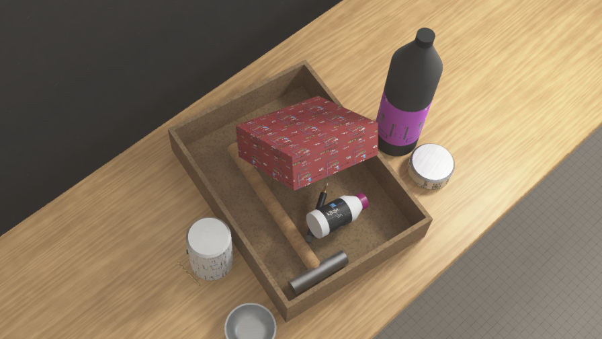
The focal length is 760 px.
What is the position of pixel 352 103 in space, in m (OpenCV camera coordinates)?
(0.102, -0.130, 1.510)

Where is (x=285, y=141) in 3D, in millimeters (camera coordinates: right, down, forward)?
(-26, -46, 1246)

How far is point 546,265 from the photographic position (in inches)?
90.91

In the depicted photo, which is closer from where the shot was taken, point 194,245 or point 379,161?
point 194,245

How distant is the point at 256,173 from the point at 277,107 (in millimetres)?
168

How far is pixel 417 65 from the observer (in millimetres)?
1233

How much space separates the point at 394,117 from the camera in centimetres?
134.8

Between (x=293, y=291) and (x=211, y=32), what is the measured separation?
653 mm

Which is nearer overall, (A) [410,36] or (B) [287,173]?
(B) [287,173]

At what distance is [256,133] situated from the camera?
1.278 m

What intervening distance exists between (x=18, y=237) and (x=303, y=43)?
67.6cm

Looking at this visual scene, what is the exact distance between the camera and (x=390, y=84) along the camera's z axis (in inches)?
50.93

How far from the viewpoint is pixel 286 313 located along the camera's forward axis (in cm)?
124.5

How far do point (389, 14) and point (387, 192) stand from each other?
0.435 m

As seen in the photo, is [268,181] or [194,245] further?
[268,181]

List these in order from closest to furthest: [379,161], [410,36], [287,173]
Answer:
[287,173], [379,161], [410,36]

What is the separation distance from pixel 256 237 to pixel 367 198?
21.8 centimetres

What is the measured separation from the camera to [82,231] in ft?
4.429

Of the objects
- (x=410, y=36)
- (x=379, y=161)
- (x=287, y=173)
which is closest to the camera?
(x=287, y=173)

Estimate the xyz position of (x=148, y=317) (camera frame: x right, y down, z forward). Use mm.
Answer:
(-257, 249, 1281)

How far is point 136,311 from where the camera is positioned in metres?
1.284

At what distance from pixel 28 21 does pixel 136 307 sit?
0.509m

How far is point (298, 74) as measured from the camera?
147.8cm
